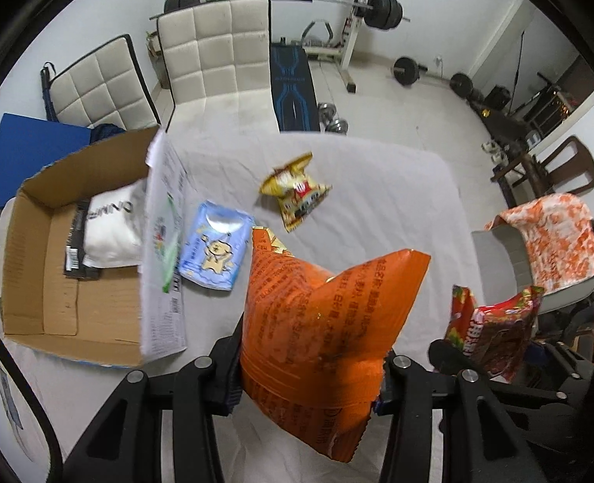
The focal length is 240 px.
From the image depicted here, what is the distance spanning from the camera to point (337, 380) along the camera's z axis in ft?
0.198

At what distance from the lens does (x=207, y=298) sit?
0.898 ft

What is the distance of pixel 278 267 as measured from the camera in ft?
0.288

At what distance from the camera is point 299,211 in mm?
317

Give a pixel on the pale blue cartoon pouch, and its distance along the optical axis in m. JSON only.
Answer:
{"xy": [216, 251], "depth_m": 0.272}

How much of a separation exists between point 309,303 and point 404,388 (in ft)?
0.145

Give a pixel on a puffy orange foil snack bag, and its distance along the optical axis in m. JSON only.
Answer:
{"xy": [318, 332], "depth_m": 0.062}

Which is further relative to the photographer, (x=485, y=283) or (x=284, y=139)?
(x=485, y=283)

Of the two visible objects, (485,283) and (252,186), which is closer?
(252,186)

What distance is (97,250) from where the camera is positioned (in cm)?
23.9

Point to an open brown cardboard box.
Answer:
(47, 270)

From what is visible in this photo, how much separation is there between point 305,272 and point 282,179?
0.224m

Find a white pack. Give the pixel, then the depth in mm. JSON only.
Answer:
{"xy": [113, 227], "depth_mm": 231}

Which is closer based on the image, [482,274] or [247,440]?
[247,440]

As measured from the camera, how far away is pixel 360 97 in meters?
1.460

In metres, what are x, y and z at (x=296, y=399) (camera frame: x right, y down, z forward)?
(0.000, 0.050, 0.064)

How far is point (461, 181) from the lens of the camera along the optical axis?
1318mm

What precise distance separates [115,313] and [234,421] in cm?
21.7

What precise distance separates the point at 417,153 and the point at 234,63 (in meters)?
0.743

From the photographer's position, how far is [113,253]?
0.798 feet

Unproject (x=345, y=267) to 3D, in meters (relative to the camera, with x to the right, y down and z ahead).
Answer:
(0.063, 0.033, 0.303)
